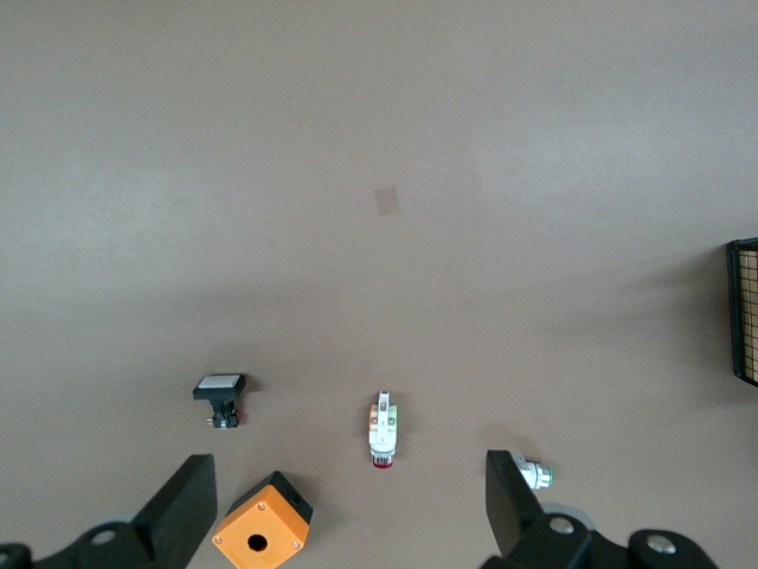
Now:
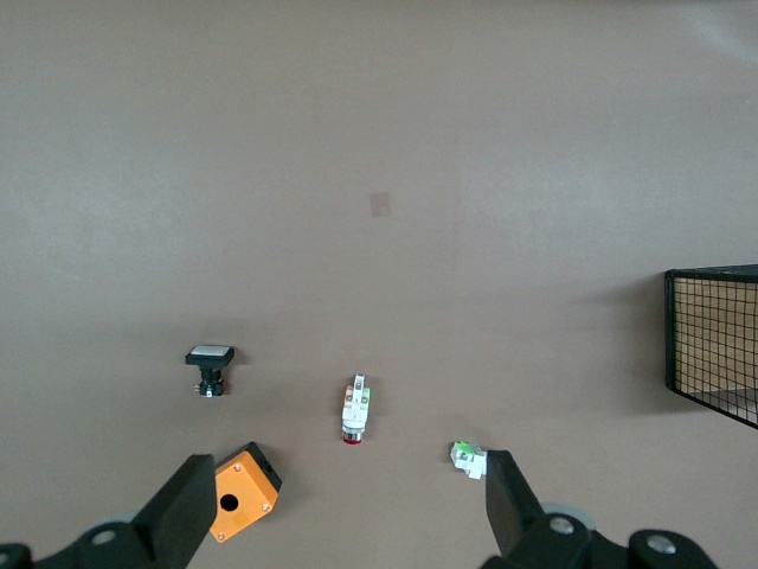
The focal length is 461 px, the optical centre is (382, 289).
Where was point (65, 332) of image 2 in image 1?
[66, 374]
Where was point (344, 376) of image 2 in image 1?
[367, 394]
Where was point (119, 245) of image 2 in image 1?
[107, 277]
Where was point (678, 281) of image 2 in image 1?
[743, 254]
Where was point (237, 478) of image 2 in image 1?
[263, 517]
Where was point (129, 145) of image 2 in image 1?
[102, 165]
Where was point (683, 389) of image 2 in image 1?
[755, 377]
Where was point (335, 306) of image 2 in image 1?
[349, 319]
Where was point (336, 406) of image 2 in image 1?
[362, 426]
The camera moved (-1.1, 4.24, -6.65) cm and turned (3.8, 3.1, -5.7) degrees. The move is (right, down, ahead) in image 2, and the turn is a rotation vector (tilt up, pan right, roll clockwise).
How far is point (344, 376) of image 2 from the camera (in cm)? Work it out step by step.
In image 1: (367, 394)
Lens distortion: small
Without the rotation = (367, 394) rotated by (-3.8, -3.1, 5.7) degrees = (329, 424)
Disparity in y = 424 - 376 = 48 px
Pixels from centre = 424 - 289 = 135 px
Depth = (focal length * move down - pixels from centre * move ahead) / disparity = (461 * 4.24 - 135 * (-6.65)) / 48 = (1954.64 - (-897.75)) / 48 = 2852.39 / 48 = 59.4 cm
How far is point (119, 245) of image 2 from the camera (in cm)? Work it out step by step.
In image 1: (107, 277)
Lens distortion: small
Without the rotation = (107, 277) rotated by (-3.8, -3.1, 5.7) degrees = (74, 278)
Disparity in x = 74 - 119 = -45 px
Pixels from centre = 74 - 382 = -308 px
Depth = (focal length * move right - pixels from centre * move ahead) / disparity = (461 * (-1.1) - (-308) * (-6.65)) / (-45) = (-507.1 - 2048.2) / (-45) = -2555.3 / (-45) = 56.8 cm
